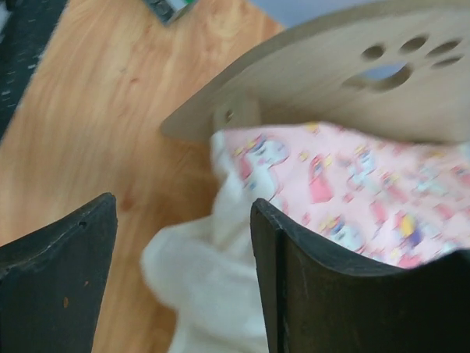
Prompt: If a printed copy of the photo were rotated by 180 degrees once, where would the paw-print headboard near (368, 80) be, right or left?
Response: left

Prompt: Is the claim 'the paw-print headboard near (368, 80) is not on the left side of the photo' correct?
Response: yes

